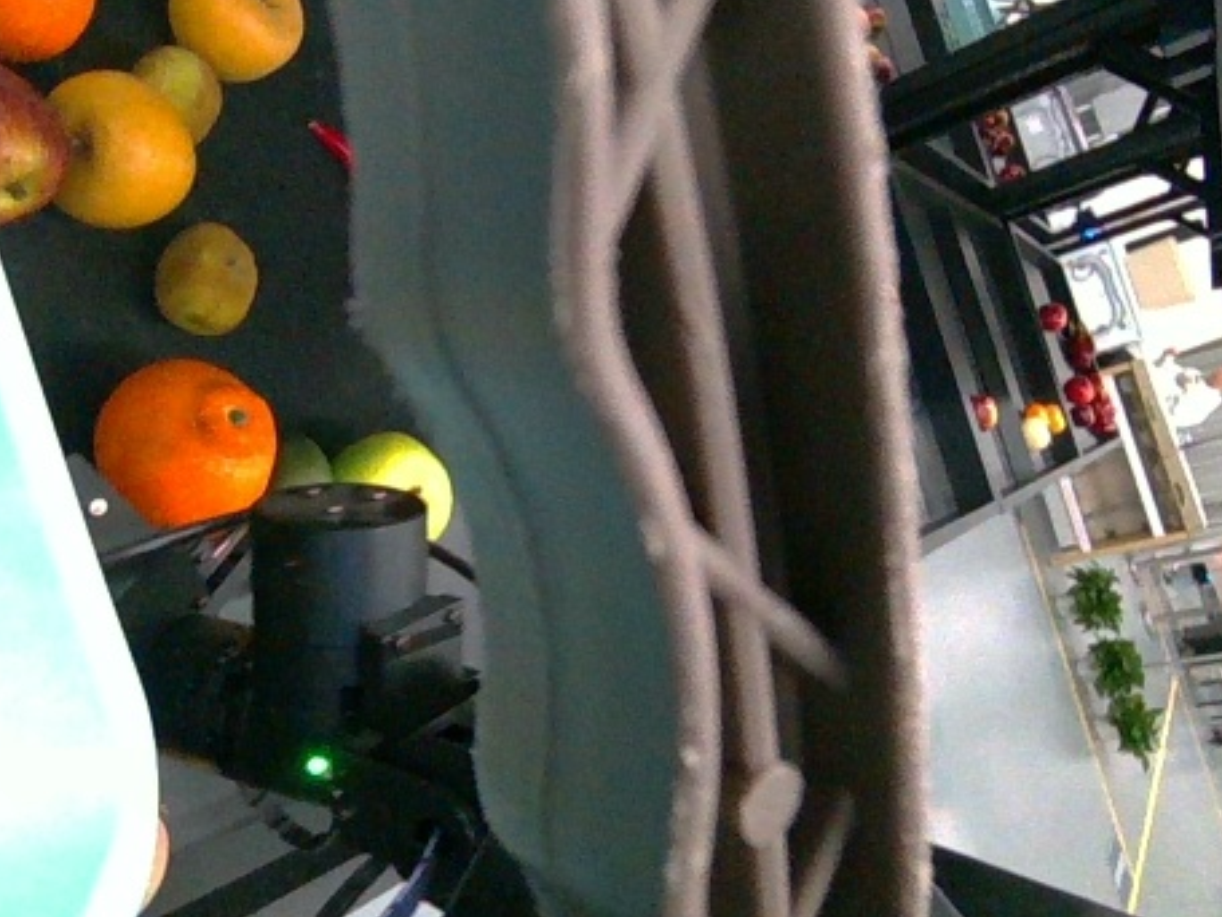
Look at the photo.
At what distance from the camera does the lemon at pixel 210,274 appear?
About 0.590 m.
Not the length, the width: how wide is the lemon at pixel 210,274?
About 0.053 m.
